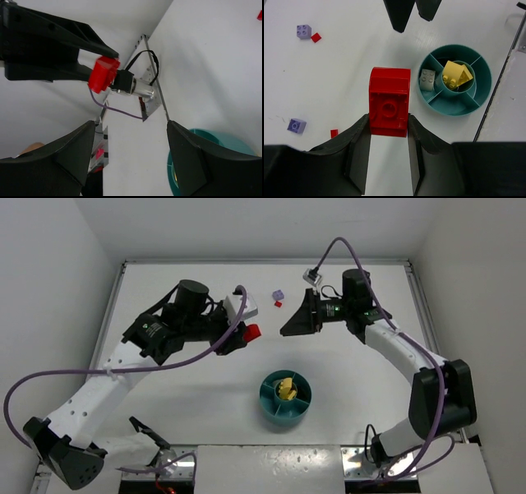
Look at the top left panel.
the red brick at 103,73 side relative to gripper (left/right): left
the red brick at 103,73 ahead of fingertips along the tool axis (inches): 2.1
